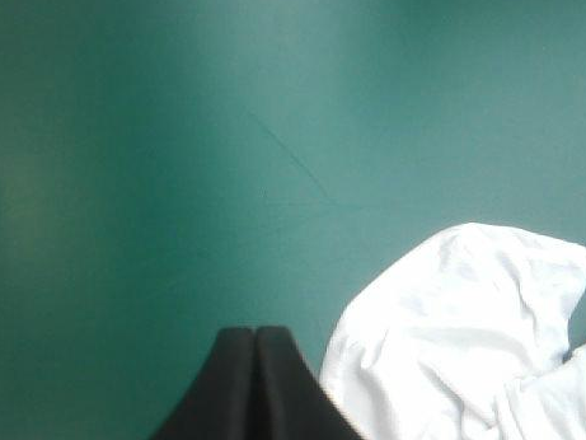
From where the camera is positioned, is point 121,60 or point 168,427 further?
point 121,60

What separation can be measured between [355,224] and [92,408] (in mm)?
212

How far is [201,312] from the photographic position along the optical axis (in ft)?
1.379

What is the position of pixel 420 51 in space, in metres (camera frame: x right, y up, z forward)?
(0.098, 0.130, 0.492)

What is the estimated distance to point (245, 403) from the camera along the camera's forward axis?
0.090 meters

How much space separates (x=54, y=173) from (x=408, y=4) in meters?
0.308

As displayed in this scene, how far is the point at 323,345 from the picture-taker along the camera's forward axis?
0.410 m

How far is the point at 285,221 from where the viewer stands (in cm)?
44.3

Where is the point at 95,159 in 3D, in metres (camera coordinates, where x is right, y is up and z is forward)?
(-0.149, 0.046, 0.466)

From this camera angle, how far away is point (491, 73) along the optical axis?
1.583 feet

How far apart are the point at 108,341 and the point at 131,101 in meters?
0.187

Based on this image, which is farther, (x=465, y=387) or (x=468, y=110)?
(x=468, y=110)

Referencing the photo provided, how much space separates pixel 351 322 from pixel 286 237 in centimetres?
7.6

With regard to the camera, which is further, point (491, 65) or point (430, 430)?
point (491, 65)

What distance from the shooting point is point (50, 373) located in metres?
0.408

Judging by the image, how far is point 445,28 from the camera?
499 millimetres

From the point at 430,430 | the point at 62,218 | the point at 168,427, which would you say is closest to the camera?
the point at 168,427

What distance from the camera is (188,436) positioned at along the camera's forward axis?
7.9 centimetres

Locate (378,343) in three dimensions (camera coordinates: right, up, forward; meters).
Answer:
(0.052, -0.077, 0.396)

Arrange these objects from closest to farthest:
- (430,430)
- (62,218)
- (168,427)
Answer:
(168,427) → (430,430) → (62,218)

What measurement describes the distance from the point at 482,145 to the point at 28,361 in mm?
347

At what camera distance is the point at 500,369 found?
0.398 meters

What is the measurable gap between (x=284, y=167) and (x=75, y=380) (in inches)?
8.04
